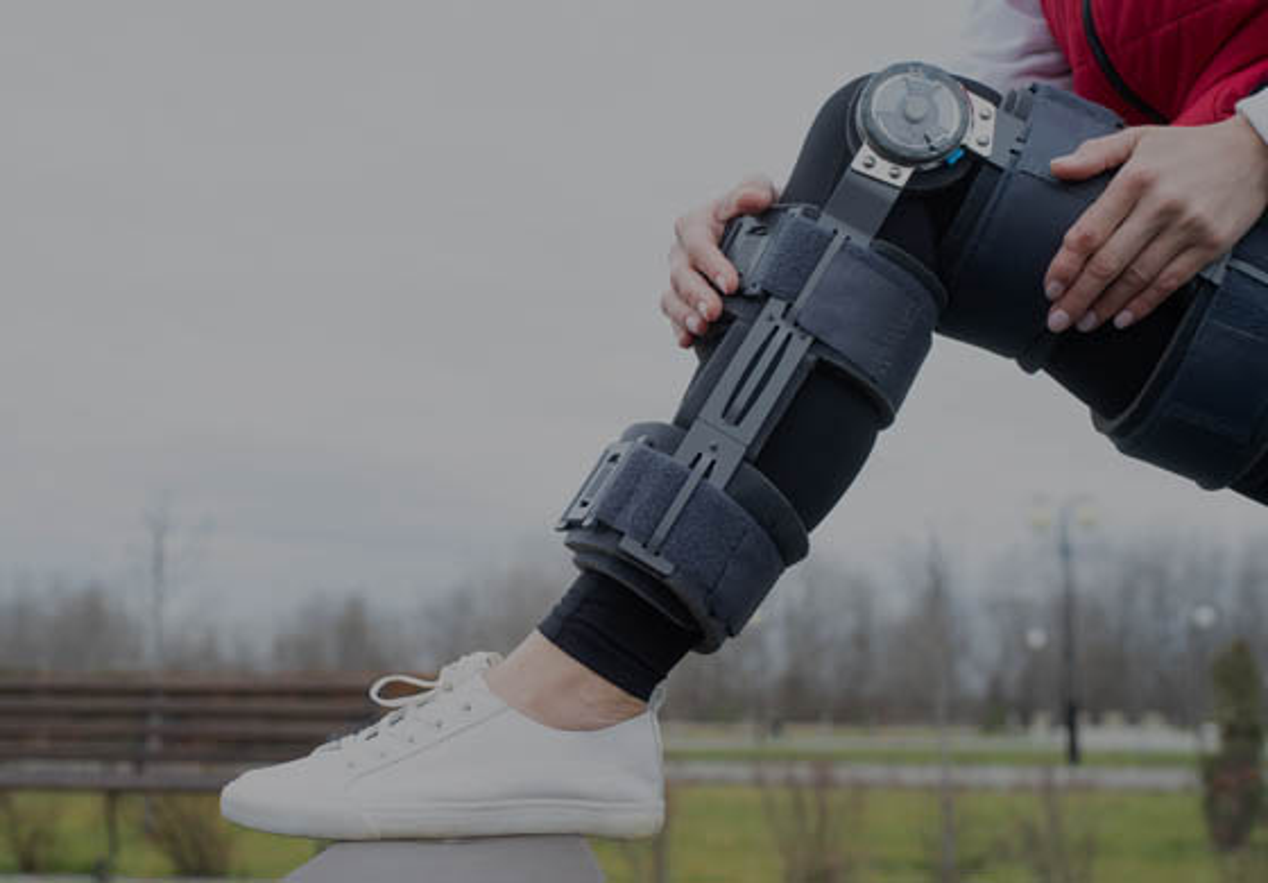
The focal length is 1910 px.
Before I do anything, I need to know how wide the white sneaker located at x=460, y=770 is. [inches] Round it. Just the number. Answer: 4
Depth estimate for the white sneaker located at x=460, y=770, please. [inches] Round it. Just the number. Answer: 45
